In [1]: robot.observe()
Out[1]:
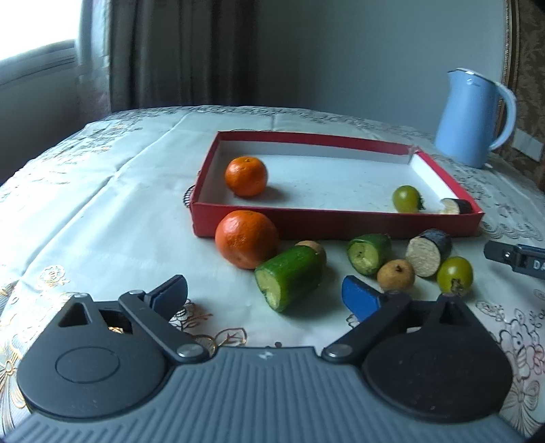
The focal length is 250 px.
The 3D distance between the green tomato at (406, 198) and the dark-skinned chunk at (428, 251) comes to 8.5 centimetres.
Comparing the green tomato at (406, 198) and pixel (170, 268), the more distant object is the green tomato at (406, 198).
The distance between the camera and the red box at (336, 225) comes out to 20.1 centimetres.
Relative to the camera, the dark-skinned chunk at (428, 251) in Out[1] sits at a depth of 17.4 centimetres.
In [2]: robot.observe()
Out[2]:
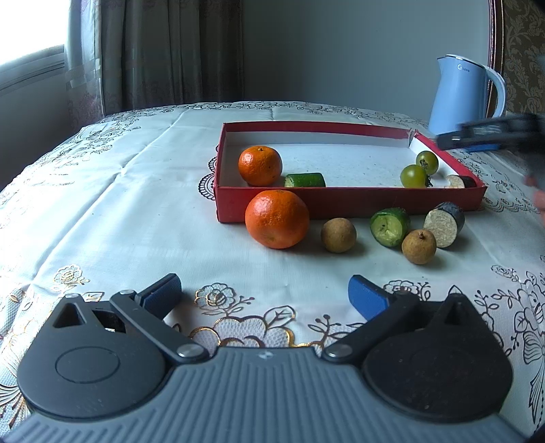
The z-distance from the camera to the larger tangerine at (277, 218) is 16.5 centimetres.
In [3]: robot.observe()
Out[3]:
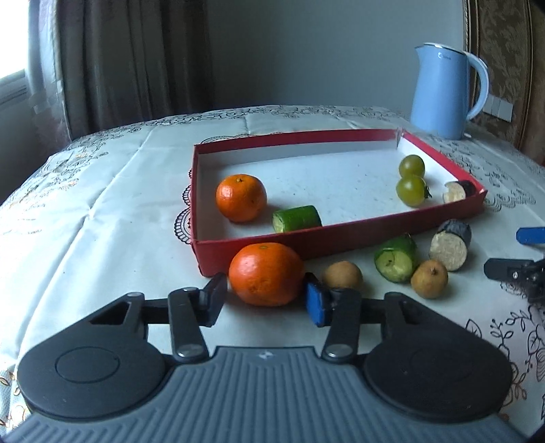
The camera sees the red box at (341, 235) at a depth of 17.6 centimetres.
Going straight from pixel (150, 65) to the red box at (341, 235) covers 95.2 centimetres.
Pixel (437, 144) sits 42.9 centimetres from the camera.
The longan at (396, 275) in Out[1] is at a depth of 15.7 centimetres.
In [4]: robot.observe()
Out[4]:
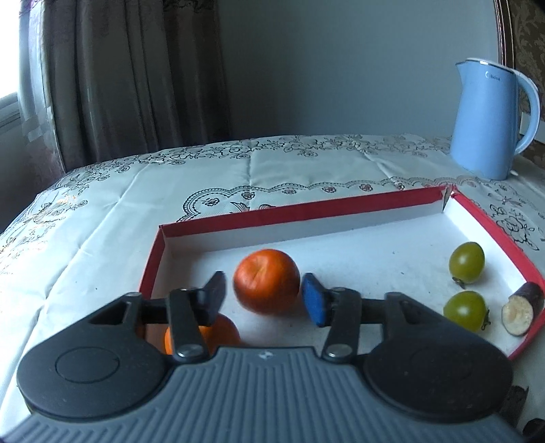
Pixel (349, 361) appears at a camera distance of 5.7 centimetres.
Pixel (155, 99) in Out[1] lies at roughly 74.9 centimetres from the camera.
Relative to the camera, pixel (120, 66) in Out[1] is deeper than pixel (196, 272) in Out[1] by 41.3 centimetres.
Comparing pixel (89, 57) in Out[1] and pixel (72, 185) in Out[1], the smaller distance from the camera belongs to pixel (72, 185) in Out[1].
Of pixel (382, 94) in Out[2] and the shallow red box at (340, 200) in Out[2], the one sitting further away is pixel (382, 94) in Out[2].
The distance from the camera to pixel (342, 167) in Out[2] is 30.6 centimetres.
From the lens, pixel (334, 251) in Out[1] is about 20.4 centimetres away.
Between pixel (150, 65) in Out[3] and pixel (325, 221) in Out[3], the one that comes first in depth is pixel (325, 221) in Out[3].
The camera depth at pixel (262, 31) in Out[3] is 99.4 centimetres.
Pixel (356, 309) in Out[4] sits 8.3 centimetres from the camera.
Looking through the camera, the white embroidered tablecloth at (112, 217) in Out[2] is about 21.1 centimetres away.
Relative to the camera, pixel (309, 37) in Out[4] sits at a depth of 88.6 centimetres.
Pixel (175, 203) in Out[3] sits 25.8 centimetres from the camera.
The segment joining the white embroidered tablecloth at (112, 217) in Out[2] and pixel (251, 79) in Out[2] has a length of 126.5 centimetres.
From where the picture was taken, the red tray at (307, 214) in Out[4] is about 23.2 centimetres away.
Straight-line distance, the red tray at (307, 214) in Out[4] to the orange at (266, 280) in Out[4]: 9.6 centimetres.
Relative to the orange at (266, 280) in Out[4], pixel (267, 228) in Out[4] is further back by 7.7 centimetres.
